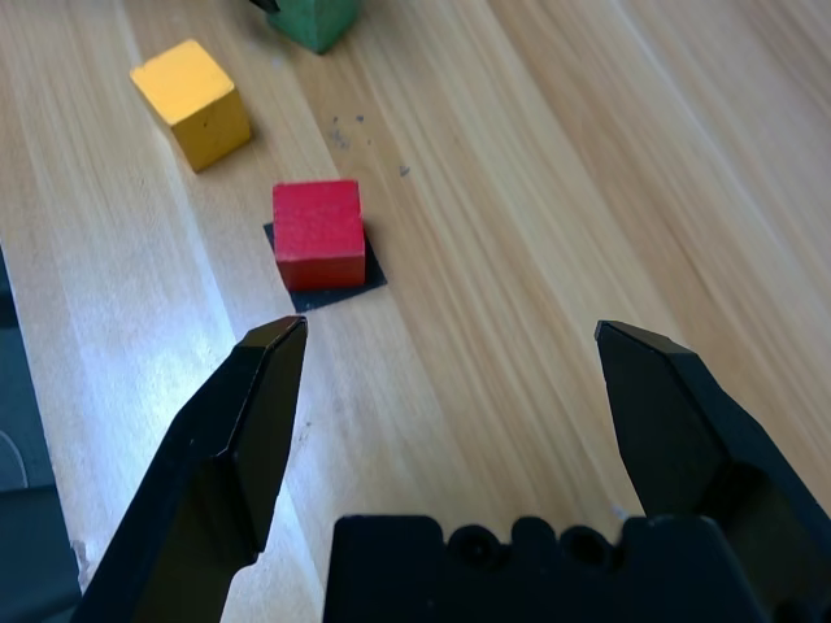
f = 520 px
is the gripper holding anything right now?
no, its jaws are open with nothing between them.
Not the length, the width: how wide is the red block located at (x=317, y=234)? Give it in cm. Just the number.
4.0
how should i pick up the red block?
grip it by two opposite sides
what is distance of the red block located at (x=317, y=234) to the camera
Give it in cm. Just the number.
22.9
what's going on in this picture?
an open black gripper is over a wooden surface with a few colored blocks on it, including a red one on a dark square patch.
